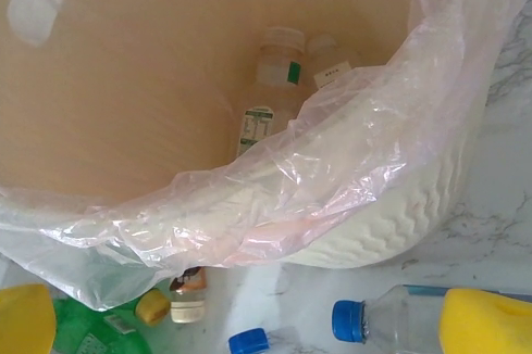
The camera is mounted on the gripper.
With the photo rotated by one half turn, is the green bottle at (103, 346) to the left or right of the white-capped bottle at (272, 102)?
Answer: right
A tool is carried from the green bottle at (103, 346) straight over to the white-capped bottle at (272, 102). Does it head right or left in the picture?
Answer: right
